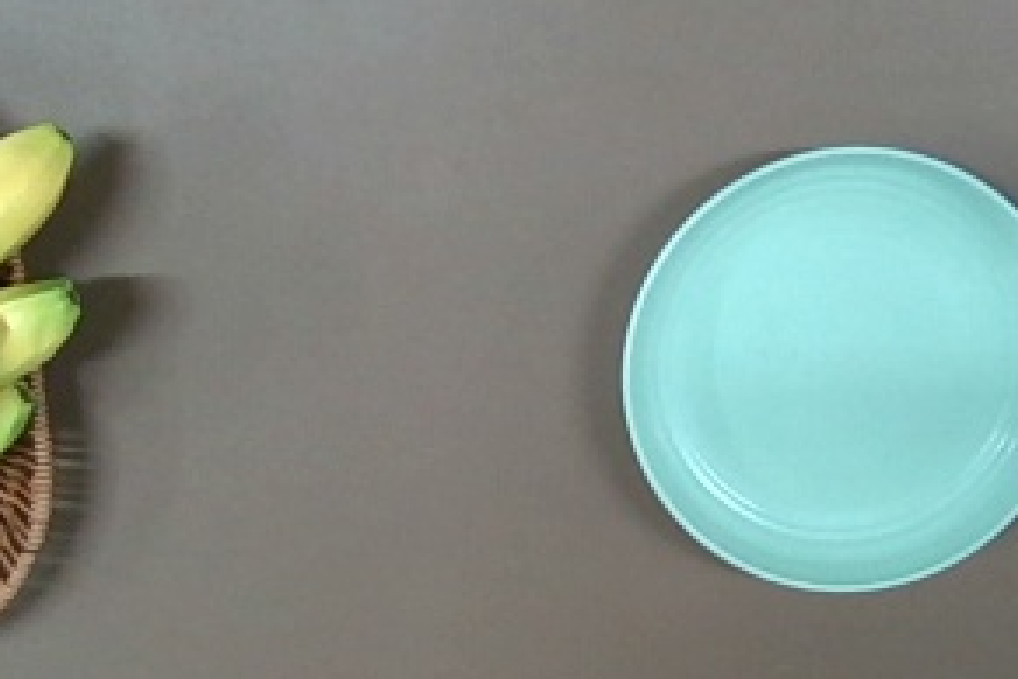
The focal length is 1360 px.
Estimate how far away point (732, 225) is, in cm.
58.9
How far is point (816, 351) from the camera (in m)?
0.606
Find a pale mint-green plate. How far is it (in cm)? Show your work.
Location: (855, 327)
Edges: (850, 148), (850, 589)
Apparent size = 589 - 148 = 441 px
Real size ≈ 19.7 cm
Depth = focal length × real size / apparent size = 1360 × 19.7 / 441 = 60.8 cm
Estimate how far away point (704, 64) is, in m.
0.586
